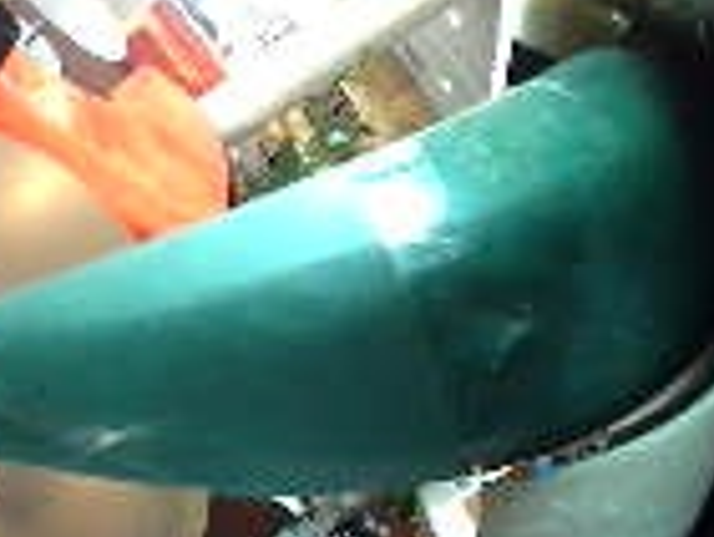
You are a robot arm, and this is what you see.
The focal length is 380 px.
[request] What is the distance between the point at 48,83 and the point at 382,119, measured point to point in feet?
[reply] about 18.7 ft
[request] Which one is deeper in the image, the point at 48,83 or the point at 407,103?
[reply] the point at 407,103
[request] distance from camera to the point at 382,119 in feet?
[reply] about 20.2 ft
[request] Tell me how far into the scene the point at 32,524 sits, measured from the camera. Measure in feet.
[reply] about 1.0 ft
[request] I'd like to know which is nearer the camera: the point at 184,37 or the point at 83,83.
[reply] the point at 83,83
